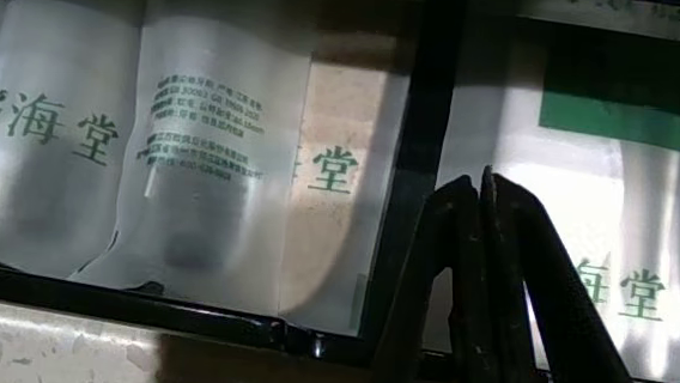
Using depth, how far is pixel x=297, y=260 from pixel x=201, y=226?
0.020 metres

Determine whether pixel x=74, y=132 is positioned at a distance of less than 0.2 metres from the camera.
yes

How far do you reckon pixel x=674, y=260 is from pixel x=113, y=58?
0.113 metres

